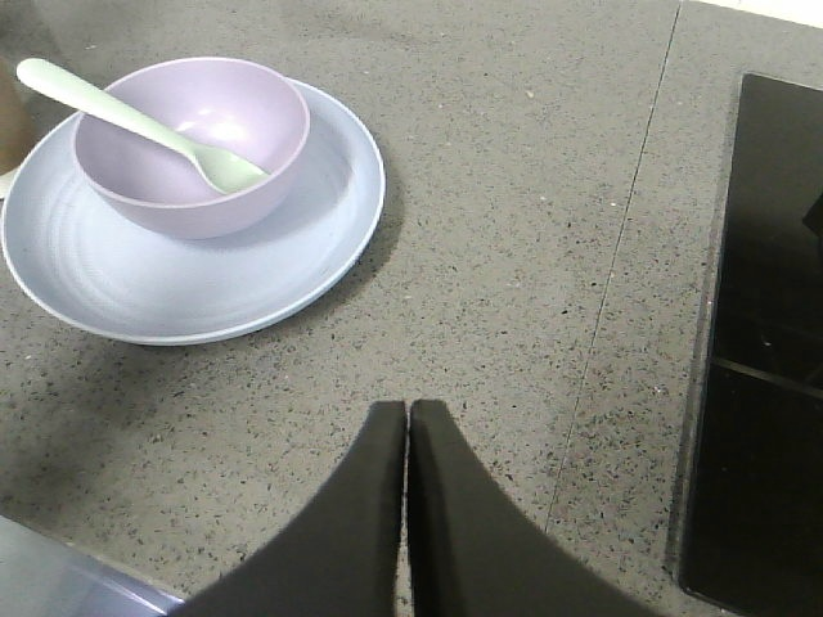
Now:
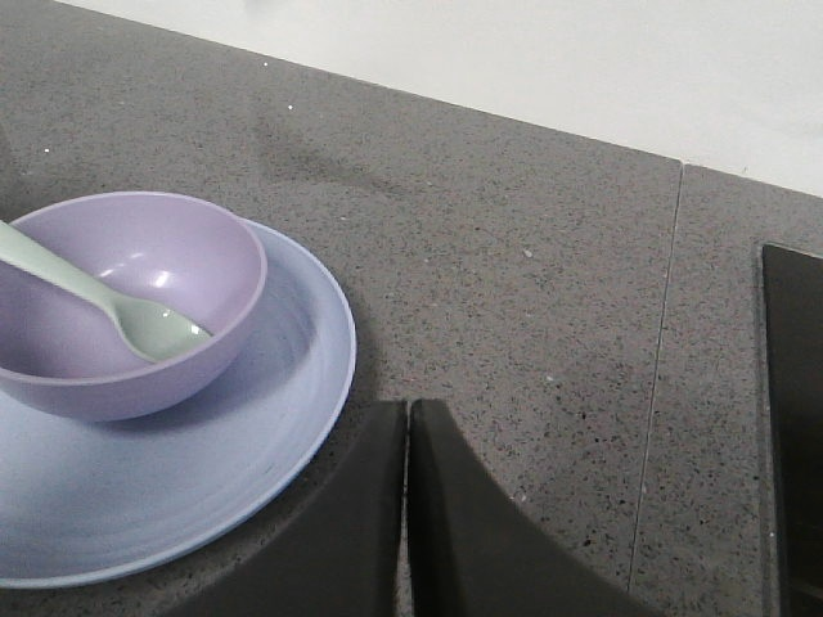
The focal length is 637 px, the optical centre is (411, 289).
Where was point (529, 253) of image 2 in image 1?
[531, 94]
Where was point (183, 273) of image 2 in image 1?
[241, 125]
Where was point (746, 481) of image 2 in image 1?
[695, 266]
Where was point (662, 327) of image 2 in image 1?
[643, 151]
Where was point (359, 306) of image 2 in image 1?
[385, 148]
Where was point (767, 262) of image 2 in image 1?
[745, 90]
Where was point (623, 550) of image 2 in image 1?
[591, 316]
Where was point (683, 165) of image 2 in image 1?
[681, 1]
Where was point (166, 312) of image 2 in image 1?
[232, 157]
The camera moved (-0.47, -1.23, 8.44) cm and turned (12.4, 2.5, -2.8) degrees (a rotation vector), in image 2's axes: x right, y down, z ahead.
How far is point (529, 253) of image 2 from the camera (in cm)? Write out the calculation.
Same point in image 1: (531, 94)
Lens distortion: small
Corrected for the turn = (531, 94) rotated by (-12.4, -2.5, 2.8) degrees = (504, 243)
Disparity in x = 504 − 529 = -25 px
Pixels from centre = 504 − 411 = 93 px
Depth = (focal length × move right − pixels from centre × move ahead) ÷ disparity = (637 × (-0.47) − 93 × 8.44) ÷ (-25) = (-299.39 − 784.92) ÷ (-25) = -1084.31 ÷ (-25) = 43.4 cm
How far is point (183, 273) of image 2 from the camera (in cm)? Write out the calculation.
Same point in image 1: (241, 125)
Lens distortion: small
Corrected for the turn = (241, 125) rotated by (-12.4, -2.5, 2.8) degrees = (222, 257)
Disparity in x = 222 − 183 = 39 px
Pixels from centre = 222 − 411 = -189 px
Depth = (focal length × move right − pixels from centre × move ahead) ÷ disparity = (637 × (-0.47) − (-189) × 8.44) ÷ 39 = (-299.39 − (-1595.16)) ÷ 39 = 1295.77 ÷ 39 = 33.2 cm
